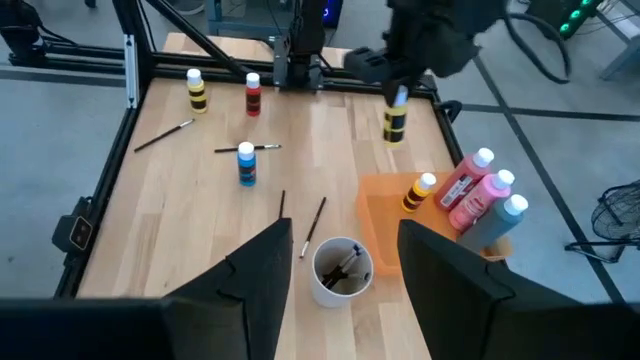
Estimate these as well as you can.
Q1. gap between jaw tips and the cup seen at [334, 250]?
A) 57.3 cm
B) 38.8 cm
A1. B) 38.8 cm

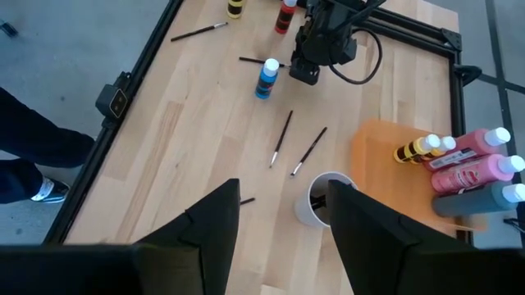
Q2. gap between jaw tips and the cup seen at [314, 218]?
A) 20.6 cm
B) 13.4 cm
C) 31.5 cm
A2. C) 31.5 cm

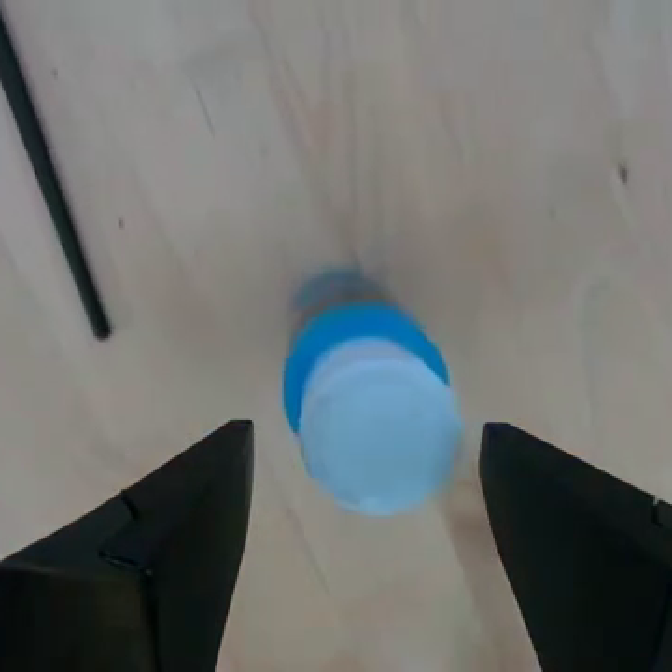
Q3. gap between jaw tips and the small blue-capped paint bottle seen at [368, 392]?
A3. 1.5 cm

